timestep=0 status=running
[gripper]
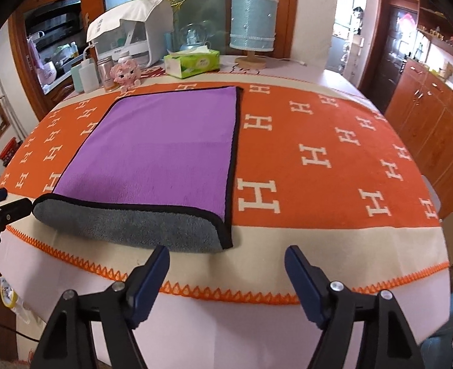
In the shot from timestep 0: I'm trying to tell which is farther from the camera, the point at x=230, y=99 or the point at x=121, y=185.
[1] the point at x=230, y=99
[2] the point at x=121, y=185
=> [1]
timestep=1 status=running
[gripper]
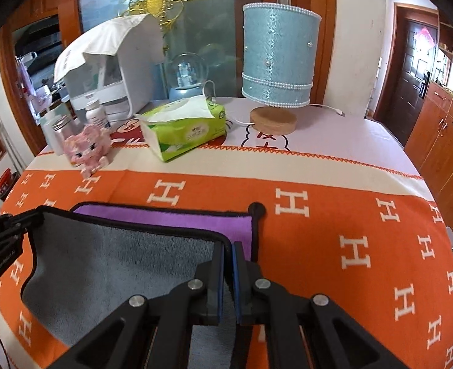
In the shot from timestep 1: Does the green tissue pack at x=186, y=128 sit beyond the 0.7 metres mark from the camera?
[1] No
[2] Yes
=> [1]
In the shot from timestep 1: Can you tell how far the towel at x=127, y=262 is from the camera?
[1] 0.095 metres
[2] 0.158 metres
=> [2]
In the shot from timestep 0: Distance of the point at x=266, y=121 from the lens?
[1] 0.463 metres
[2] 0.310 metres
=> [2]
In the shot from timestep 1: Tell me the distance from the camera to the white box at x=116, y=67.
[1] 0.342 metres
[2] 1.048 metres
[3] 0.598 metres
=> [1]
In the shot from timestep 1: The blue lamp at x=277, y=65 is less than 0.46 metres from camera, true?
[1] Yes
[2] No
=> [1]
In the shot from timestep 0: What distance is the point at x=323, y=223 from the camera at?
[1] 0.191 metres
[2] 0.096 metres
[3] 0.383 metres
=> [1]
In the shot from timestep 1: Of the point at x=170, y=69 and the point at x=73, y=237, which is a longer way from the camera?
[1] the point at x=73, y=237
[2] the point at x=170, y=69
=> [2]
